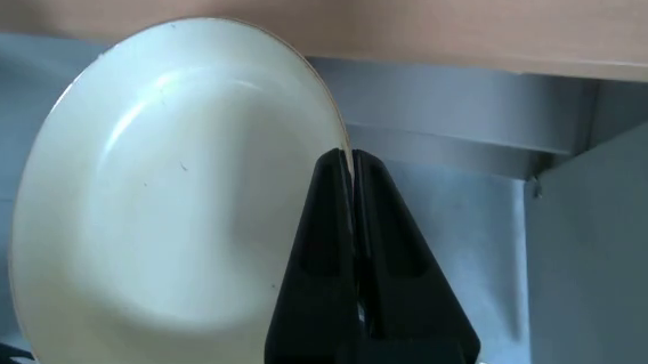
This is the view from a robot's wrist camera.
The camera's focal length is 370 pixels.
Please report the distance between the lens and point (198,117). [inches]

That's 6.9 in.

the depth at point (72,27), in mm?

Point (72,27) sits about 275 mm away.

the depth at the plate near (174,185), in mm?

I'd say 177 mm.

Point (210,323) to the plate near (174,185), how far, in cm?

Around 6.5 cm, point to point.

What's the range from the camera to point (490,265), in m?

Somewhere near 0.842 m.

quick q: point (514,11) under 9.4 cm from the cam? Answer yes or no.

No.

